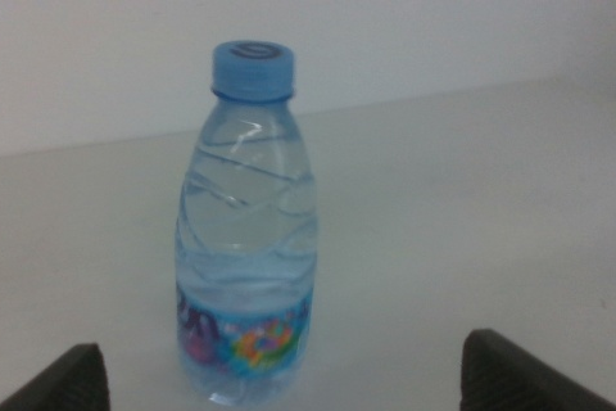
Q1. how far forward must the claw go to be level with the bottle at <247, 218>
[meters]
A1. Around 0.123 meters forward.

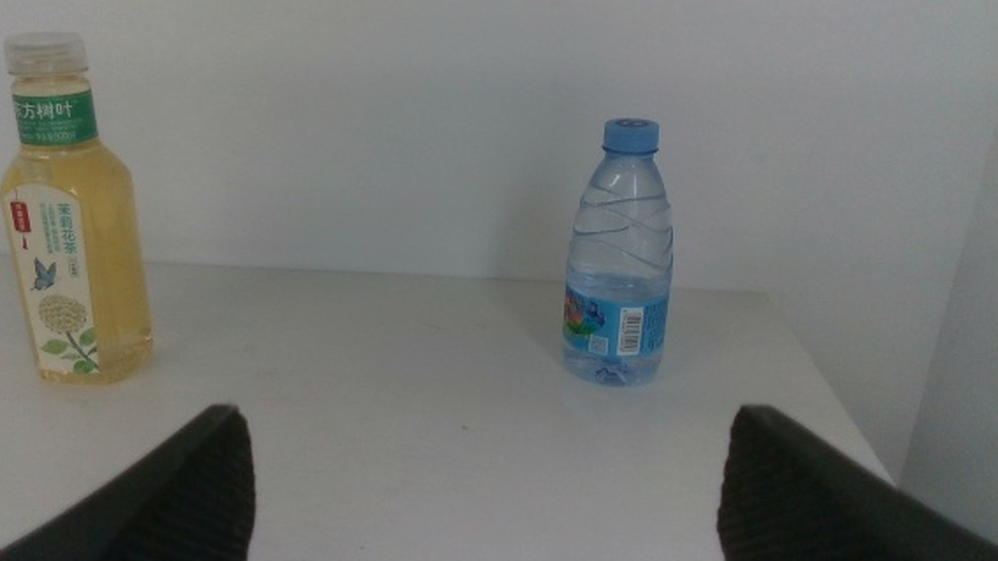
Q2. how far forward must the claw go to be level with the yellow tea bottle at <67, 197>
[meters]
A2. Around 0.321 meters forward.

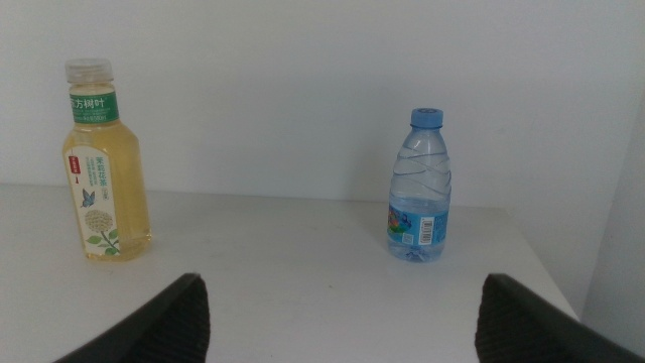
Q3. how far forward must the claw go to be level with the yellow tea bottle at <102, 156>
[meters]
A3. Around 0.321 meters forward.

